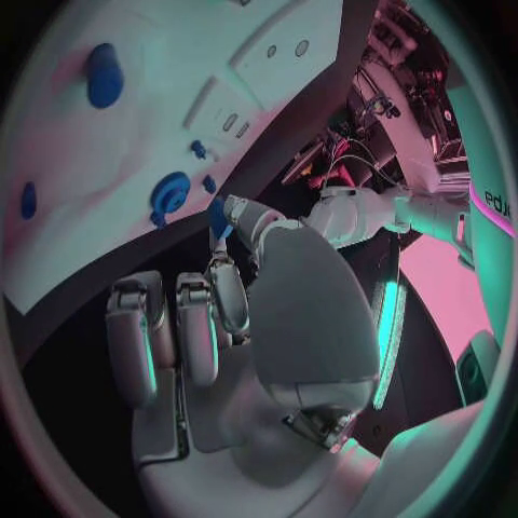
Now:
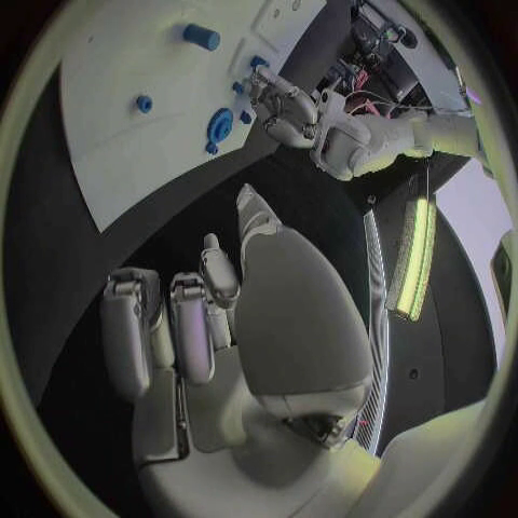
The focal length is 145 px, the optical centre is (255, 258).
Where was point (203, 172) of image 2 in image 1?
[150, 238]
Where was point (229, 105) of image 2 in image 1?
[186, 168]
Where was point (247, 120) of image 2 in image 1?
[211, 186]
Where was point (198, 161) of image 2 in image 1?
[140, 231]
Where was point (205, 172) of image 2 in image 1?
[153, 238]
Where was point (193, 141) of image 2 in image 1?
[130, 213]
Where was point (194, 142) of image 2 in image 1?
[133, 214]
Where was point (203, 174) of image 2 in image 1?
[151, 240]
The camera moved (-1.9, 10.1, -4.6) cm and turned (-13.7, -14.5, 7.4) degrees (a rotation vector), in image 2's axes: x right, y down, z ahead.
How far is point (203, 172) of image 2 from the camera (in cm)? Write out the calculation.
In image 1: (150, 238)
Lens distortion: too large to triangulate
Estimated depth ≈ 32.4 cm
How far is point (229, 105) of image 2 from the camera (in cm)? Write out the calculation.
In image 1: (186, 168)
Lens distortion: too large to triangulate
Estimated depth ≈ 21.4 cm
